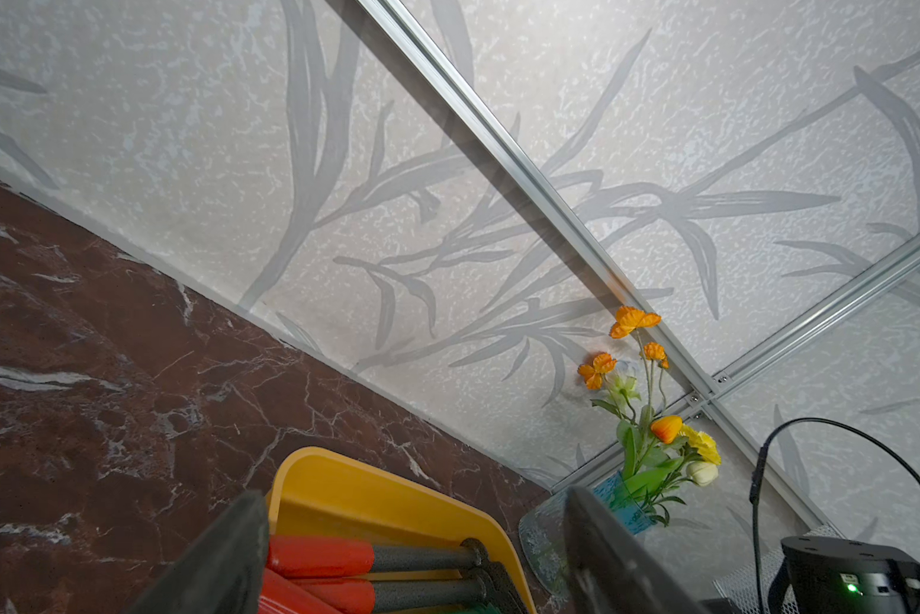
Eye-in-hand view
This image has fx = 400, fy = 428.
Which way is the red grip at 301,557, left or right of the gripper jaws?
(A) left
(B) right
(A)

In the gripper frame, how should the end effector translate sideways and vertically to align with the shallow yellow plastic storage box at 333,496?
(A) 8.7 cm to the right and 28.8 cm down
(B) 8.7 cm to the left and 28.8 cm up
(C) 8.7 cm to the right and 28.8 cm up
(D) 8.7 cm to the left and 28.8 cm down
(D)

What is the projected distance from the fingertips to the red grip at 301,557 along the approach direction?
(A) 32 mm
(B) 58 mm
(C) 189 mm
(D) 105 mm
(D)

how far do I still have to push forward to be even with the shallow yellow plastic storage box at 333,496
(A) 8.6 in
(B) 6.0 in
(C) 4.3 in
(A)

